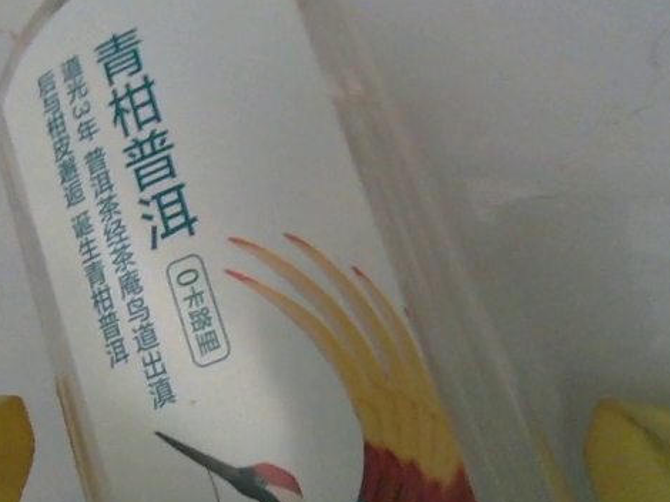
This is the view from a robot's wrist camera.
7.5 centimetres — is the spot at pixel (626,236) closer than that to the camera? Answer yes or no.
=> No.
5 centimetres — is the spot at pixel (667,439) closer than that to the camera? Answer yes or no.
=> No.
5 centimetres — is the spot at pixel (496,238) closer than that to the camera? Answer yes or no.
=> No.
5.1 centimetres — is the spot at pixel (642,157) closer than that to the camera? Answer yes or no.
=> No.
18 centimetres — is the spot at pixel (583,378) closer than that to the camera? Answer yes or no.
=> Yes.
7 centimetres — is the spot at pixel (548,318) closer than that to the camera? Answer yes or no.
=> No.
